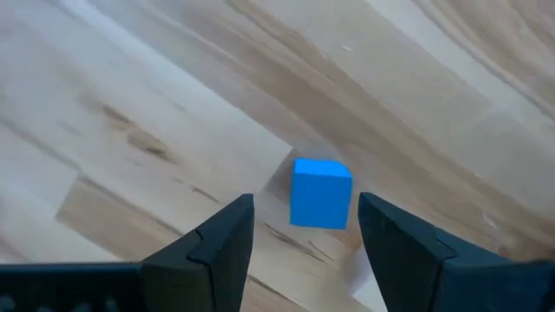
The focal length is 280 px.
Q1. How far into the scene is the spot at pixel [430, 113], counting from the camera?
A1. Roughly 6.5 inches.

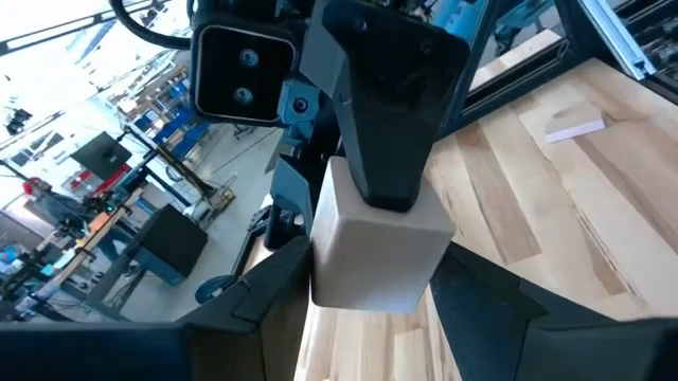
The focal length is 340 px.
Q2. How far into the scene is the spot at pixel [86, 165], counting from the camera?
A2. Roughly 155.6 inches.

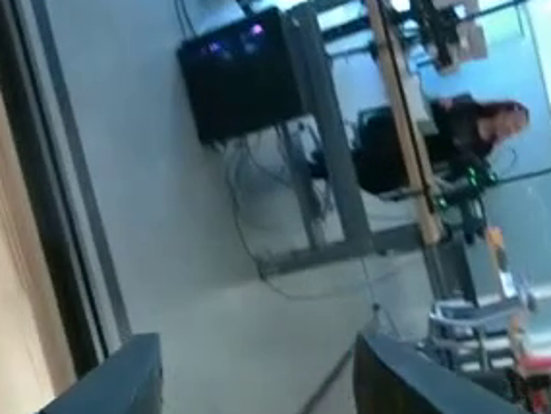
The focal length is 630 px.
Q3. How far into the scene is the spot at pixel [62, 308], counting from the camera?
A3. Roughly 15.6 inches.

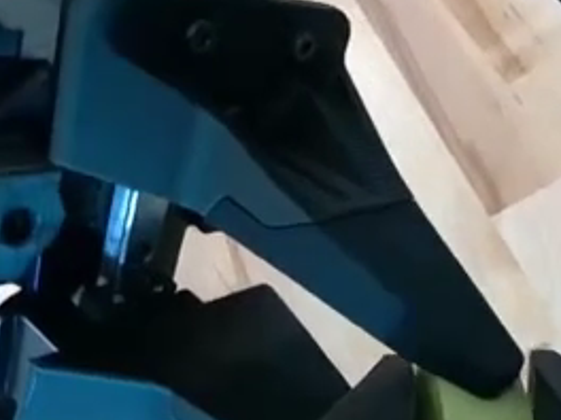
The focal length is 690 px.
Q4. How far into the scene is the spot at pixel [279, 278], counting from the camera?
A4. Roughly 14.1 inches.

